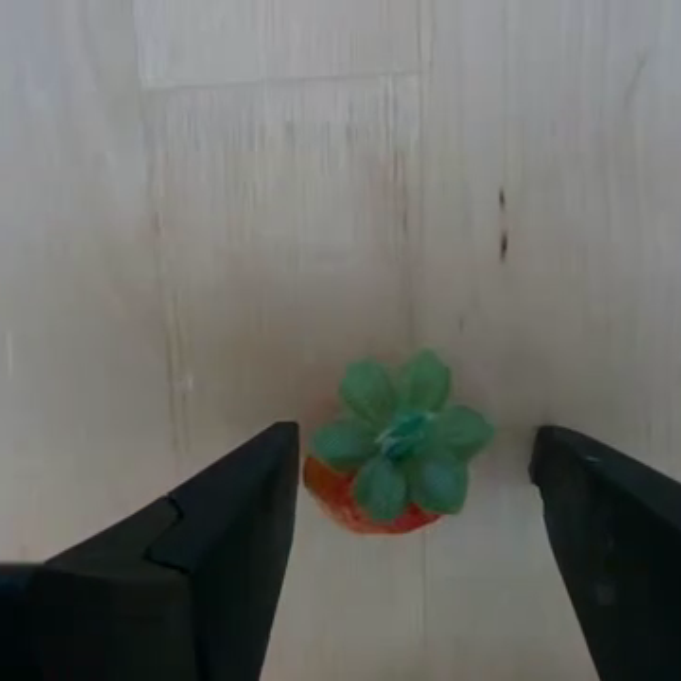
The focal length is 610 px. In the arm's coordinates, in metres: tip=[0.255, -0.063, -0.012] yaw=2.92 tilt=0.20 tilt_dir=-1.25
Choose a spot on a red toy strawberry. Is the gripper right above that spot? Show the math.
Red toy strawberry: at (386, 464)
Going straight down, the gripper lands at: (408, 453)
Offset right in the image ≈ -0.004 m
Offset up in the image ≈ 0.002 m
Image right, in the arm's axes = (cos(yaw), sin(yaw)) = (cos(2.92), sin(2.92)) = (-0.976, 0.220)
Image up, in the arm's axes = (-sin(yaw), cos(yaw)) = (-0.220, -0.976)
Move = offset right × image right + offset up × image up = -0.004 × (-0.976, 0.220) + 0.002 × (-0.220, -0.976) = (0.003, -0.003) m
New position = tip + move = (0.255, -0.063) + (0.003, -0.003) = (0.258, -0.066) m
Length of the move = √(0.003² + (-0.003)²) = 0.004 m
Lined up (within 0.02 m)? 0.004 < 0.02, so yes
